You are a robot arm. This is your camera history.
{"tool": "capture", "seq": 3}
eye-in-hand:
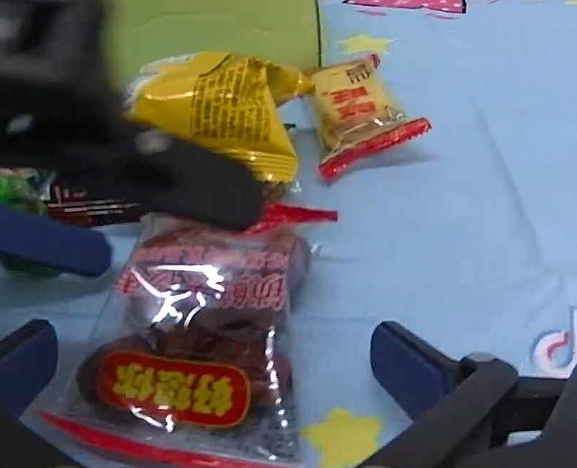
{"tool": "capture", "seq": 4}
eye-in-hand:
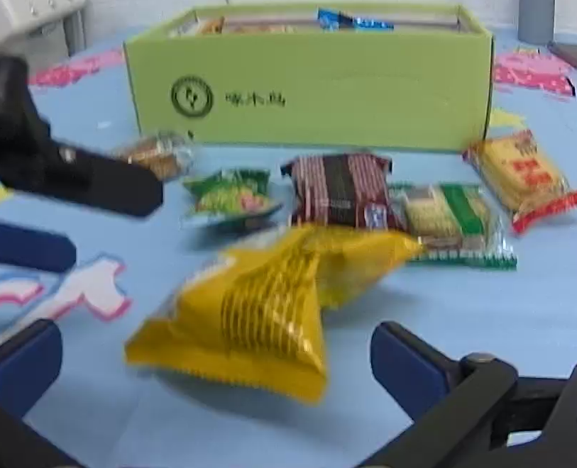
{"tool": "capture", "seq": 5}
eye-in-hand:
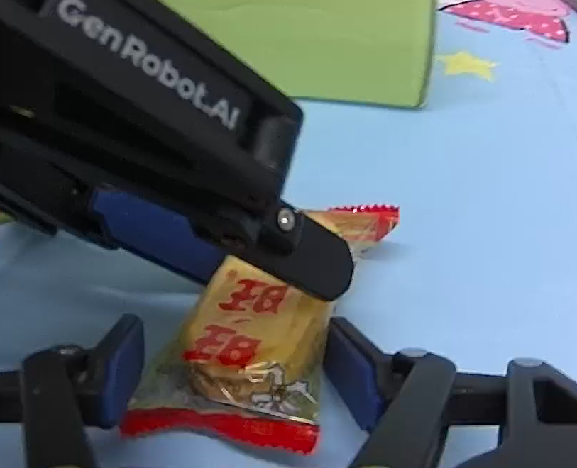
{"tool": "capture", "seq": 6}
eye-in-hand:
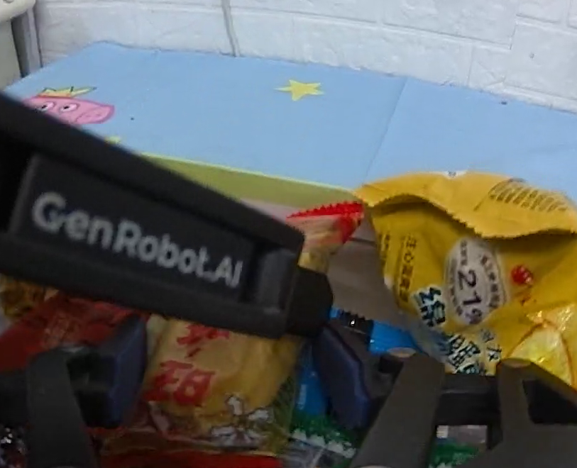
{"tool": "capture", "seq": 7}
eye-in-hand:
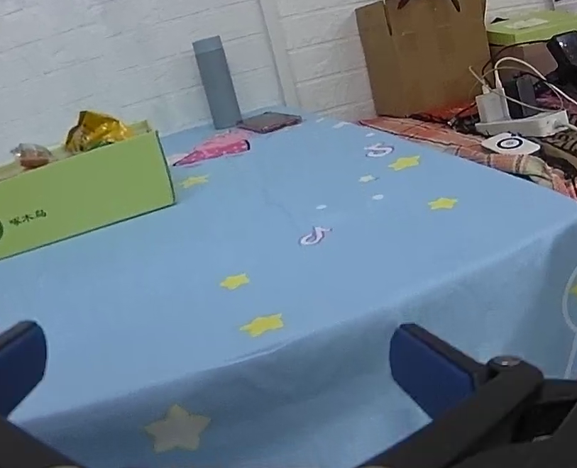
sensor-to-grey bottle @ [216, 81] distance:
100.6 cm
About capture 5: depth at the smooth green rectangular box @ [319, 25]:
27.0 cm
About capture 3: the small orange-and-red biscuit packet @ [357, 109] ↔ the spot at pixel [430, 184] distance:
5.1 cm
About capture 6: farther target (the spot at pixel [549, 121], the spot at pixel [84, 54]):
the spot at pixel [84, 54]
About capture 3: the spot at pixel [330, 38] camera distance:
41.1 cm
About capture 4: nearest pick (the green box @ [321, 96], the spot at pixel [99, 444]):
the spot at pixel [99, 444]
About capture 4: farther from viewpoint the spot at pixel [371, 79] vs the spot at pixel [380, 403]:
the spot at pixel [371, 79]
